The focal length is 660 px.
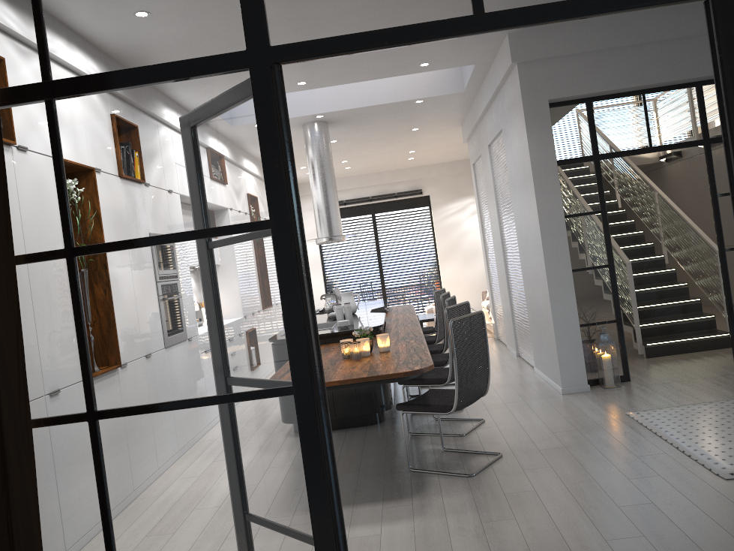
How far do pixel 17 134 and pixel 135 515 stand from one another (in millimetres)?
1243

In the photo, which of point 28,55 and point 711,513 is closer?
point 28,55

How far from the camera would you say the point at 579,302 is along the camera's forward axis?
20.7ft

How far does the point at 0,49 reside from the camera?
6.76 ft

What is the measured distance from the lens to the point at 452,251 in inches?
571

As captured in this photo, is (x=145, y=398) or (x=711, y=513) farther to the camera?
(x=711, y=513)

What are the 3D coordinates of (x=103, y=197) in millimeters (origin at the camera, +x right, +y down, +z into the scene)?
(-820, -244, 2058)

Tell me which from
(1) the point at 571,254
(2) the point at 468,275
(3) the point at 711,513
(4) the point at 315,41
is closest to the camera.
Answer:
(4) the point at 315,41

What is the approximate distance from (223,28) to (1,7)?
710 millimetres

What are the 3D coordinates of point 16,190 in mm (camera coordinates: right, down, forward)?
(-1098, -267, 2069)

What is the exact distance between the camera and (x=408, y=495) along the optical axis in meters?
4.12

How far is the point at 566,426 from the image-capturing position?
202 inches

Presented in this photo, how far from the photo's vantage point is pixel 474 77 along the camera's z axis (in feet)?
24.5

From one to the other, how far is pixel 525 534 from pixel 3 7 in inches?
124

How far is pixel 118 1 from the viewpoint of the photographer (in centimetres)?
204

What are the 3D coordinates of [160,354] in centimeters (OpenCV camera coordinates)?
(-64, 24, 206)

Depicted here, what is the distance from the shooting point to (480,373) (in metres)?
4.54

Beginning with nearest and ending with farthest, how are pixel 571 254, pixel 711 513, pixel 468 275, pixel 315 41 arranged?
pixel 315 41 < pixel 711 513 < pixel 571 254 < pixel 468 275

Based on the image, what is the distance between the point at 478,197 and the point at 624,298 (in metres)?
3.20

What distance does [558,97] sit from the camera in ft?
20.0

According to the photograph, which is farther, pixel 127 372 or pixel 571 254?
pixel 571 254

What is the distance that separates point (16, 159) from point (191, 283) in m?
0.68

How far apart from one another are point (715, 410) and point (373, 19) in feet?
14.0
